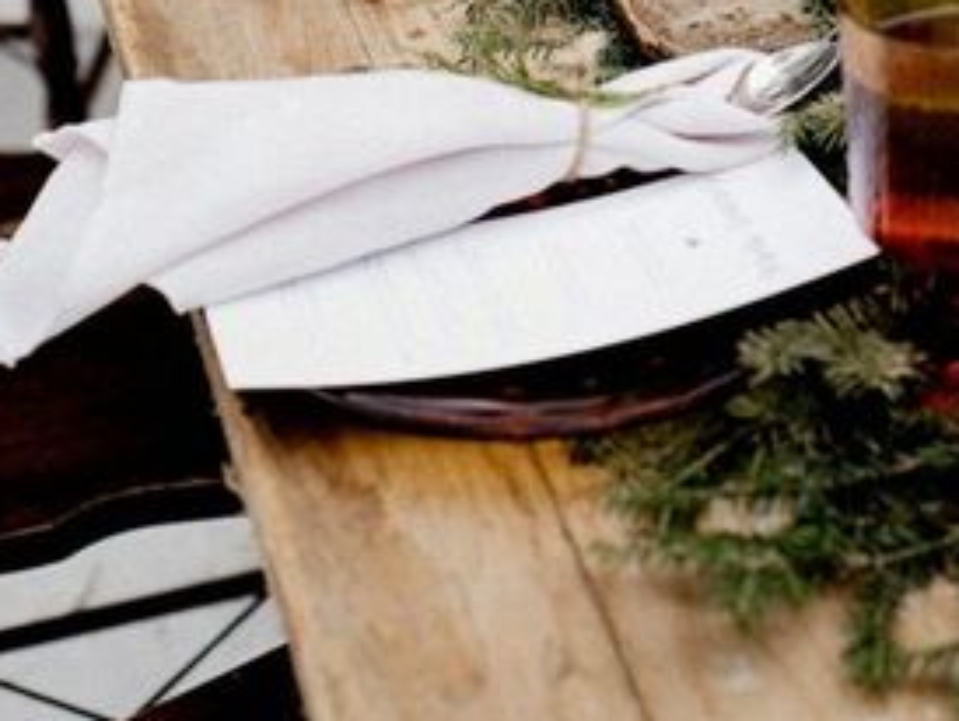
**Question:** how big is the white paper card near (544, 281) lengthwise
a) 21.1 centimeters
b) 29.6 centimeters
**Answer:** a

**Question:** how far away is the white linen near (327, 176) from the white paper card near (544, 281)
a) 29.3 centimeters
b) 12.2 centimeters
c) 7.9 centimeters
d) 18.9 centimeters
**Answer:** c

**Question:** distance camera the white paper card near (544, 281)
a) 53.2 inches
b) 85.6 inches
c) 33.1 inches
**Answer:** a

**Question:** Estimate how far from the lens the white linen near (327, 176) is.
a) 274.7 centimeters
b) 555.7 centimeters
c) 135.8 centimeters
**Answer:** c

